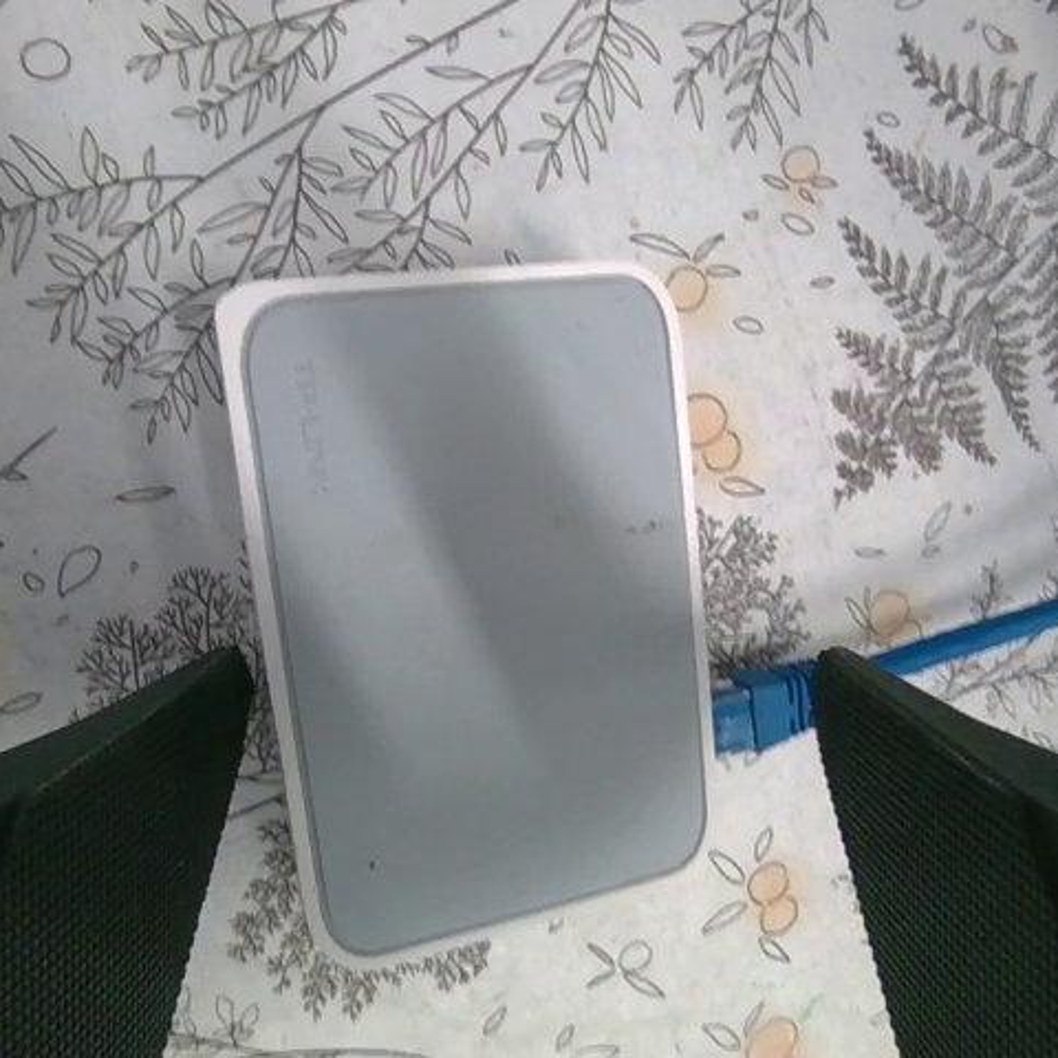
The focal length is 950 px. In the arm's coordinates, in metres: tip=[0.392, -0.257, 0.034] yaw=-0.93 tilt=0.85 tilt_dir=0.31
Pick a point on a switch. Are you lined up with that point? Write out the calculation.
Switch: at (472, 596)
Spot straight below the gripper: (535, 658)
Gap right in the picture ≈ -0.011 m
Gap up in the picture ≈ 0.011 m
Picture right, in the arm's axes = (cos(yaw), sin(yaw)) = (cos(-0.93), sin(-0.93)) = (0.598, -0.802)
Picture up, in the arm's axes = (-sin(yaw), cos(yaw)) = (0.802, 0.598)
Move = gap right · picture right + gap up · picture up = -0.011 · (0.598, -0.802) + 0.011 · (0.802, 0.598) = (0.002, 0.015) m
Target = tip + move = (0.392, -0.257) + (0.002, 0.015) = (0.394, -0.242) m
Length of the move = √(0.002² + 0.015²) = 0.015 m
Lined up (within 0.02 m)? 0.015 < 0.02, so yes
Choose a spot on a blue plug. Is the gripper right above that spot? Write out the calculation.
Blue plug: at (754, 713)
Spot straight below the gripper: (535, 658)
Gap right in the picture ≈ 0.044 m
Gap up in the picture ≈ -0.014 m
Picture right, in the arm's axes = (cos(yaw), sin(yaw)) = (cos(-0.93), sin(-0.93)) = (0.598, -0.802)
Picture up, in the arm's axes = (-sin(yaw), cos(yaw)) = (0.802, 0.598)
Move = gap right · picture right + gap up · picture up = 0.044 · (0.598, -0.802) + (-0.014) · (0.802, 0.598) = (0.015, -0.044) m
Target = tip + move = (0.392, -0.257) + (0.015, -0.044) = (0.407, -0.301) m
Length of the move = √(0.015² + (-0.044)²) = 0.046 m
Lined up (within 0.02 m)? 0.046 ≥ 0.02, so no
